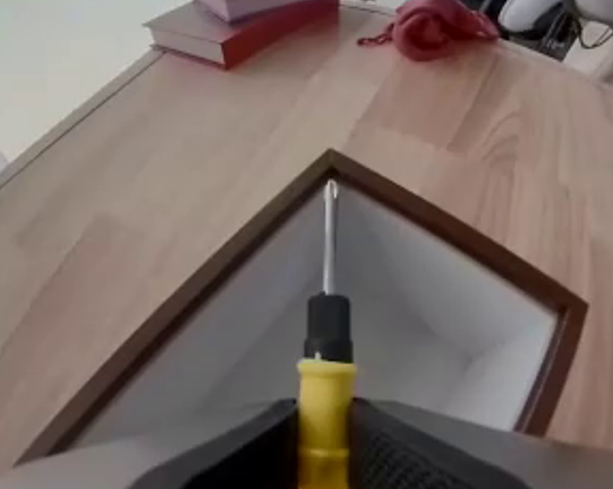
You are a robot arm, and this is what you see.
> How far is point (354, 194) from me, looking through this camera?
14.0 cm
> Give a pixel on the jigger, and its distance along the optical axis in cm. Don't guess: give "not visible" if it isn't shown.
not visible
> Guess how far point (531, 56) is from the lens.
37.8 cm
> What's the distance from my viewpoint to the screwdriver? Don't guess: give "not visible" if it isn't shown.
10.2 cm
